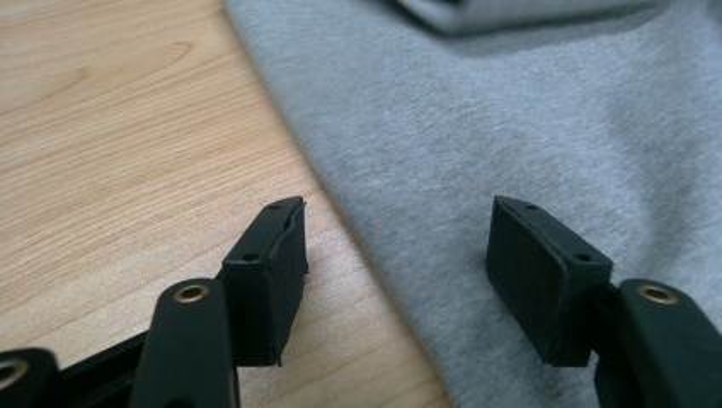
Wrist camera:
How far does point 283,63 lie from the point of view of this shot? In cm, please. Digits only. 14.1
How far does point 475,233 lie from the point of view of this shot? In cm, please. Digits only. 9.6
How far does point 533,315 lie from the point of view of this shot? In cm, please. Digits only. 7.5
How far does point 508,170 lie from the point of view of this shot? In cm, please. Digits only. 10.6
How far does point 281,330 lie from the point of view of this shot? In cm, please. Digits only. 7.4
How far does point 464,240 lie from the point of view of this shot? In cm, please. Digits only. 9.5
